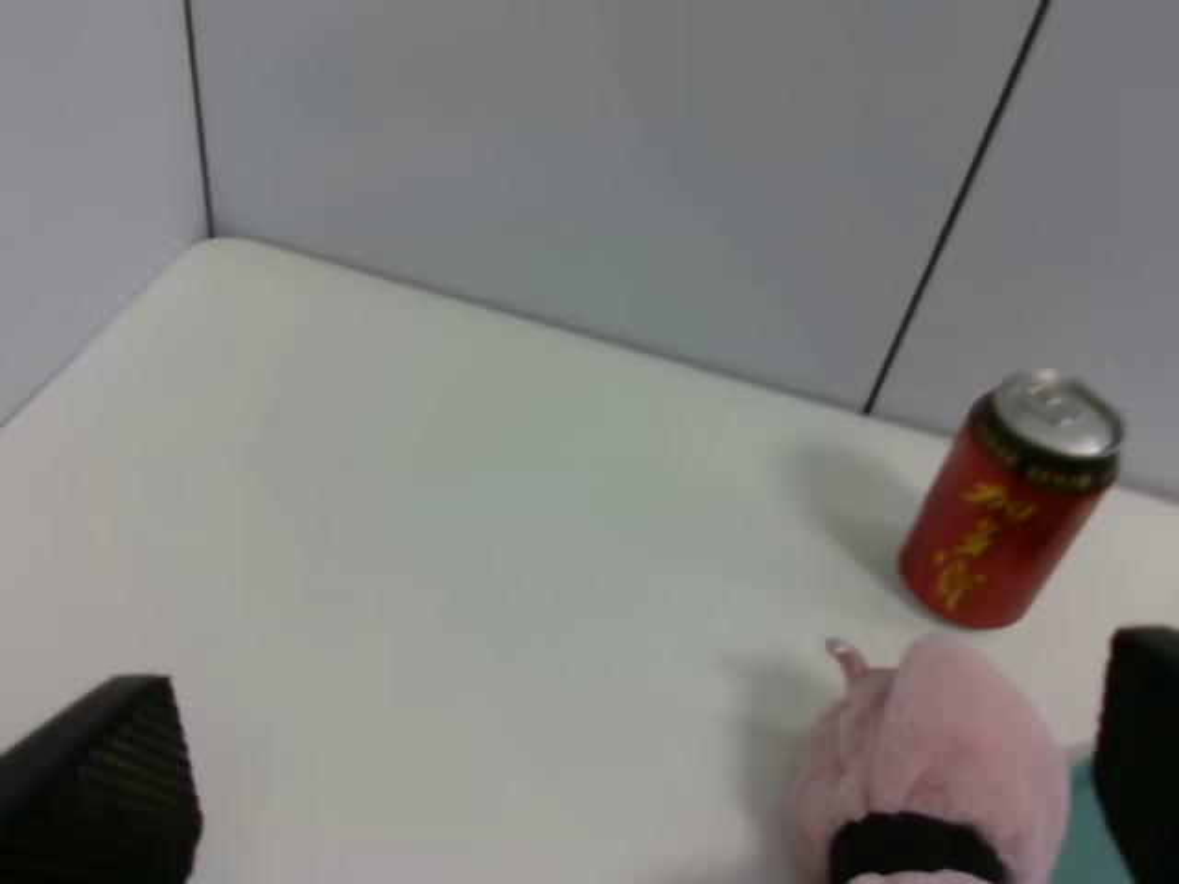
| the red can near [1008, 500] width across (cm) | 6 |
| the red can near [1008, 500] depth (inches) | 19 |
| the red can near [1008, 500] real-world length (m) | 0.12 |
